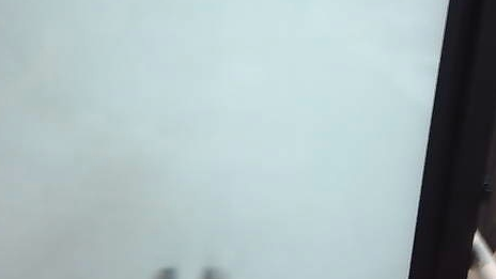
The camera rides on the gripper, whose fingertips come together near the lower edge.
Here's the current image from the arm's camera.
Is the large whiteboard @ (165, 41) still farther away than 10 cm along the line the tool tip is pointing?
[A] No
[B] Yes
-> B
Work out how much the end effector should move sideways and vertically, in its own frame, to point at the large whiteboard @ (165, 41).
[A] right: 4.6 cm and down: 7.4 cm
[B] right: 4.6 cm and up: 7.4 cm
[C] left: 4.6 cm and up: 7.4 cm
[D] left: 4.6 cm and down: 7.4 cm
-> D
